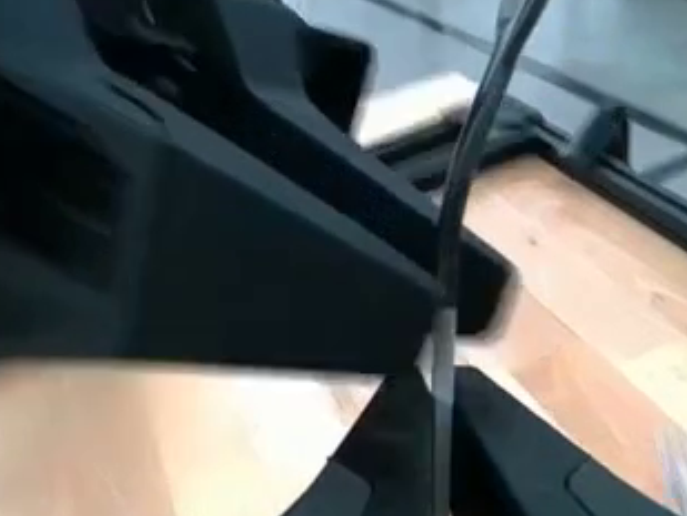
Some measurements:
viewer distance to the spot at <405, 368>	8.6 centimetres
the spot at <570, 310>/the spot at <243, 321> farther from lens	The spot at <570, 310>
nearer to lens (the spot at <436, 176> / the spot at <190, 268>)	The spot at <190, 268>
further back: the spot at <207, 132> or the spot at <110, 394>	The spot at <110, 394>
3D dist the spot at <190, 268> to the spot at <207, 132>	1.8 centimetres
